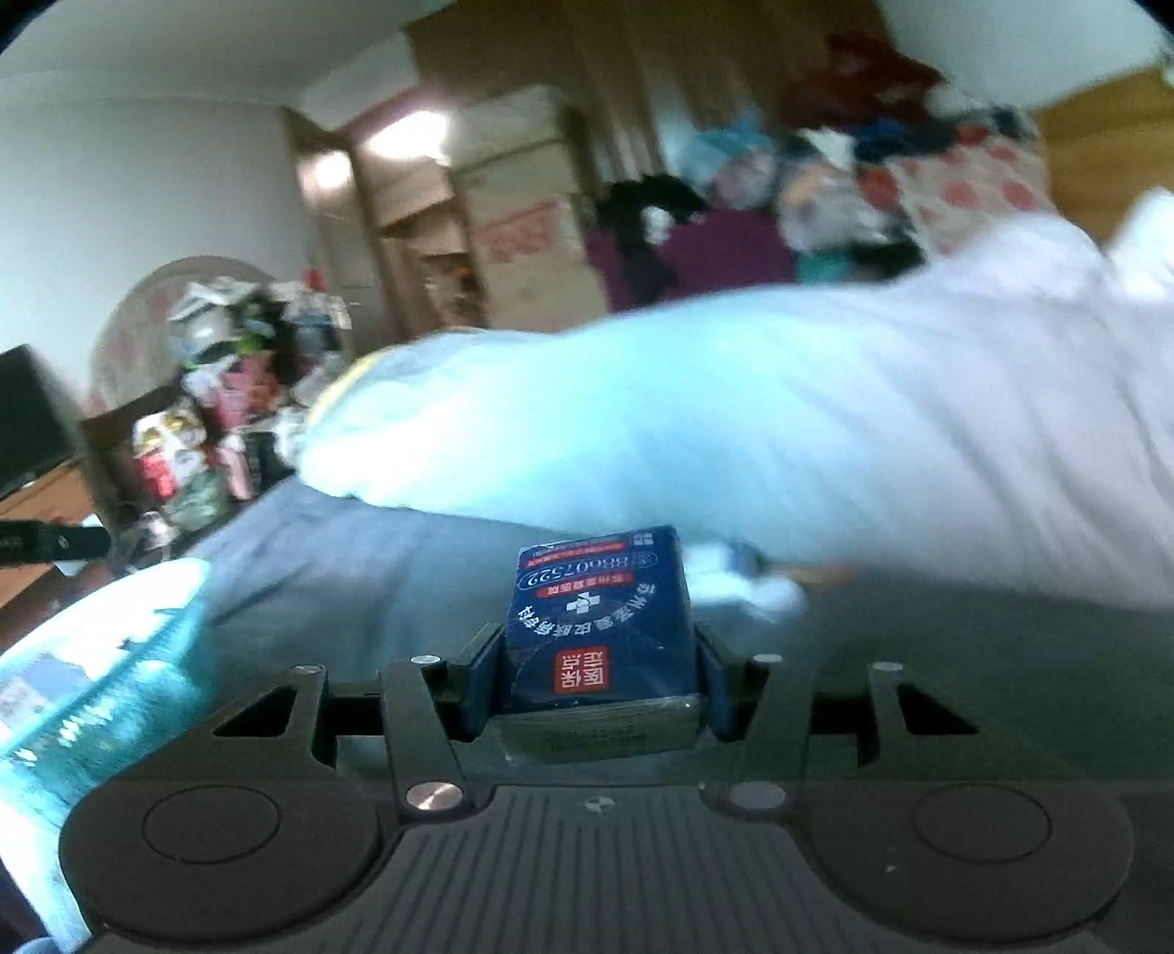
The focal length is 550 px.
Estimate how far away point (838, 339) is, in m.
0.397
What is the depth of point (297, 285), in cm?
215.0
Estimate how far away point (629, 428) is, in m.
0.480
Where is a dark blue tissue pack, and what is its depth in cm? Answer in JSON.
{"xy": [601, 621], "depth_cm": 12.8}
